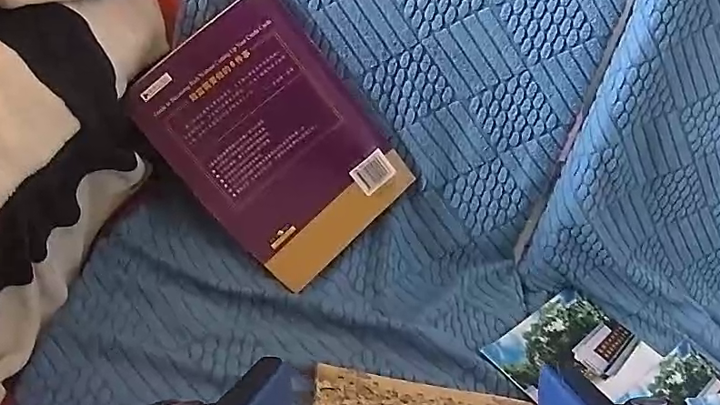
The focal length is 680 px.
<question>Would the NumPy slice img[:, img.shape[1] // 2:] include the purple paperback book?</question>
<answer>no</answer>
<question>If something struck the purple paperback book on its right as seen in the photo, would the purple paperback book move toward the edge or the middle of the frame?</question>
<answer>the edge</answer>
